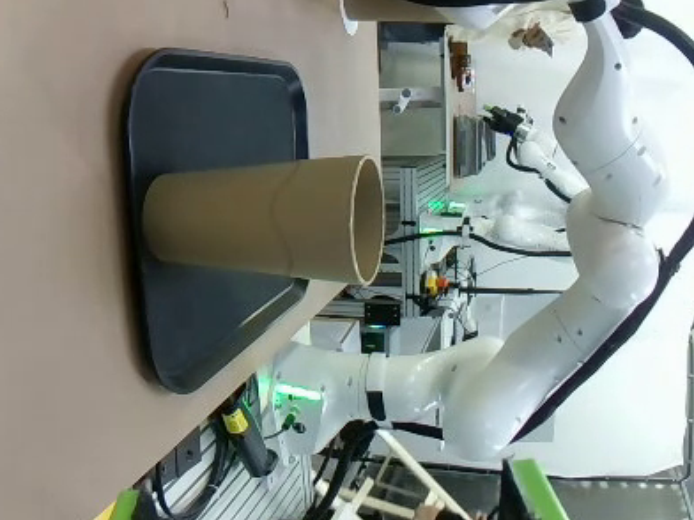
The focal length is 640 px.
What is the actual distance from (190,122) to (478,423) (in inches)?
25.39

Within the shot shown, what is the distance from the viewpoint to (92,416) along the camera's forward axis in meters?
0.39

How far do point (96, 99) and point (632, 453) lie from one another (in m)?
3.79

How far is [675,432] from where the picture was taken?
3.36 metres

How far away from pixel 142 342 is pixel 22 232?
0.15 m

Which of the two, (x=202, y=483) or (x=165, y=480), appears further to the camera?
(x=202, y=483)

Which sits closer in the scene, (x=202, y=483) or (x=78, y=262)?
(x=78, y=262)

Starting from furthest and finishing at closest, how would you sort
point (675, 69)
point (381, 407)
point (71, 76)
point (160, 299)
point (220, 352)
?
point (675, 69) > point (381, 407) > point (220, 352) > point (160, 299) > point (71, 76)

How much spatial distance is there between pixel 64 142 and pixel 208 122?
0.19m

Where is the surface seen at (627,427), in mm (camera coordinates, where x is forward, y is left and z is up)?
(3416, -1633, -970)

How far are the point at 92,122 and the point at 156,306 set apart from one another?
150 mm

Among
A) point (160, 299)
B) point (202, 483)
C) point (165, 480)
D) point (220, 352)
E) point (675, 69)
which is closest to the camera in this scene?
point (160, 299)

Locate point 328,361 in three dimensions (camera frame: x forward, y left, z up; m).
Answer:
(1.014, 0.029, -0.162)

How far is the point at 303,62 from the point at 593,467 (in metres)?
3.46

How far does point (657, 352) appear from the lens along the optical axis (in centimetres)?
328.5

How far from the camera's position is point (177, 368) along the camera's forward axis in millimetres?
497

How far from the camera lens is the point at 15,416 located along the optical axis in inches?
12.59

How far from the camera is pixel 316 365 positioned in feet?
3.32

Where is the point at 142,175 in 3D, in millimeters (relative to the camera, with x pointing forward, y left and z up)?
(441, 146, 60)

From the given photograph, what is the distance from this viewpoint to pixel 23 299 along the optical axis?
329mm

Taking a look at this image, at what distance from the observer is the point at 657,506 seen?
132.57 inches

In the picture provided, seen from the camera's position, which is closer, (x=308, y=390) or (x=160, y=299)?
(x=160, y=299)

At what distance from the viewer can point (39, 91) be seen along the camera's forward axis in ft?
1.09
